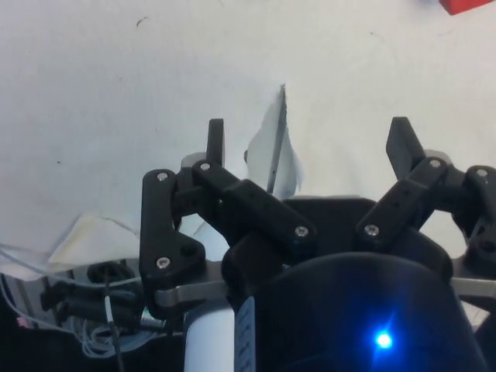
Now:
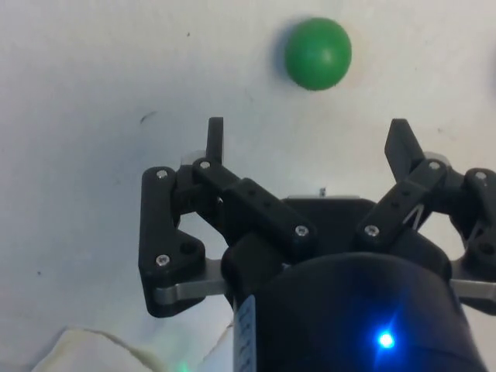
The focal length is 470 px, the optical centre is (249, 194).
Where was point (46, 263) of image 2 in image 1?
[65, 153]
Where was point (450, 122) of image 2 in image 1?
[379, 25]
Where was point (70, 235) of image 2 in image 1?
[84, 127]
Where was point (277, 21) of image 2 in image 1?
out of view
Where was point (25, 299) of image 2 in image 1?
[47, 187]
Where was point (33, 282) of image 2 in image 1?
[54, 171]
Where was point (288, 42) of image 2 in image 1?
out of view
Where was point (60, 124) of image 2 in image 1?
[75, 27]
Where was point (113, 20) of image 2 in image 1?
out of view
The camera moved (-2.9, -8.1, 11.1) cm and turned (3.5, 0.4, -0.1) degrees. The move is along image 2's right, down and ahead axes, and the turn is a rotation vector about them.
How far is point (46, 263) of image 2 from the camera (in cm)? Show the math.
In image 1: (65, 153)
Lens distortion: small
Without the rotation = (65, 153) rotated by (-3.5, -0.4, 0.1) degrees = (62, 181)
Shift in y = 181 - 263 = -82 px
Pixels from centre = 181 - 194 = -13 px
Depth = (focal length × move down - pixels from centre × move ahead) / shift = (470 × (-8.1) - (-13) × 11.1) / (-82) = (-3807 - (-144.3)) / (-82) = -3662.7 / (-82) = 44.7 cm
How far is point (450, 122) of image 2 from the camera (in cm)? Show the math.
In image 1: (379, 25)
Lens distortion: small
Without the rotation = (379, 25) rotated by (-3.5, -0.4, 0.1) degrees = (373, 57)
Shift in x = 373 - 450 = -77 px
Pixels from centre = 373 - 249 = 124 px
Depth = (focal length × move right - pixels from centre × move ahead) / shift = (470 × (-2.9) - 124 × 11.1) / (-77) = (-1363 - 1376.4) / (-77) = -2739.4 / (-77) = 35.6 cm
